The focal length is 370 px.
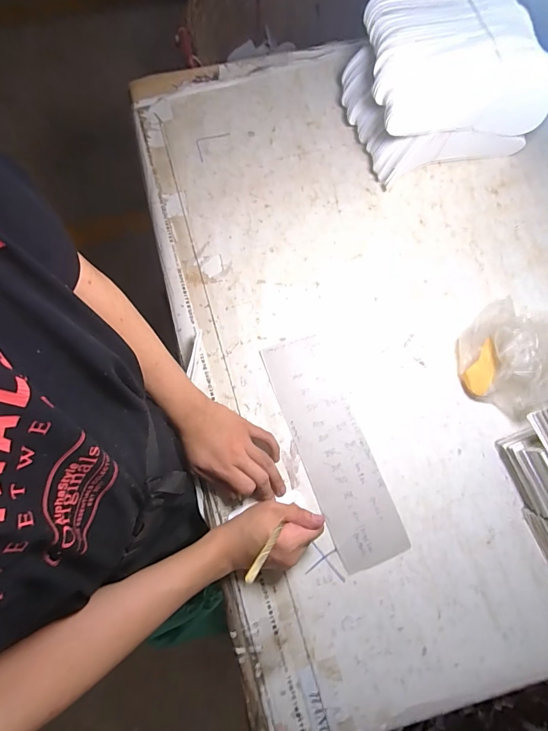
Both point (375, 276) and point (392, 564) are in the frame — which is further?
point (375, 276)

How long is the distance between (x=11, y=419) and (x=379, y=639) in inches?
19.50

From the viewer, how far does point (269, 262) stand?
22.91 inches

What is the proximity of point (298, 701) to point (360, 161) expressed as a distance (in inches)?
30.28

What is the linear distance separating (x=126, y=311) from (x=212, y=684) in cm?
138.7

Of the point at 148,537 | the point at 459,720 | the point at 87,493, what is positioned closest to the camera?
the point at 87,493

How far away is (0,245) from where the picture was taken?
8.67 inches

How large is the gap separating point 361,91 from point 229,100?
0.727ft

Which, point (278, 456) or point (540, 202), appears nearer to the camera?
point (278, 456)

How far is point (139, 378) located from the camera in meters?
0.36

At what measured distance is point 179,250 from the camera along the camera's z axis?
583 millimetres

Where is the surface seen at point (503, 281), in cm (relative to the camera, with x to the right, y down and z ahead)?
(35.2, -12.8, 57.9)

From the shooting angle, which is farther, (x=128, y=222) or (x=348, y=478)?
(x=128, y=222)

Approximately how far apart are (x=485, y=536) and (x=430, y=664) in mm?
172

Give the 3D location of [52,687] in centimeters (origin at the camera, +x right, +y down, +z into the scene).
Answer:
(-18.0, 26.0, 29.8)

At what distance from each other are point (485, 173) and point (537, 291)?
21.0 cm

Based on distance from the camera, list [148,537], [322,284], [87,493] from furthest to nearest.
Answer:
[322,284], [148,537], [87,493]

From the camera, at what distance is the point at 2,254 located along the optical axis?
0.22 meters

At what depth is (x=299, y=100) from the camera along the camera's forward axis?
648 mm

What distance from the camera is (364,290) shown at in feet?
1.85

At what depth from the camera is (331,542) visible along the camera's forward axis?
49.2cm

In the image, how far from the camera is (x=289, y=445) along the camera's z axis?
51.9 cm

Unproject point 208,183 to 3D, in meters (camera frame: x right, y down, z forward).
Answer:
(-0.109, -0.299, 0.617)
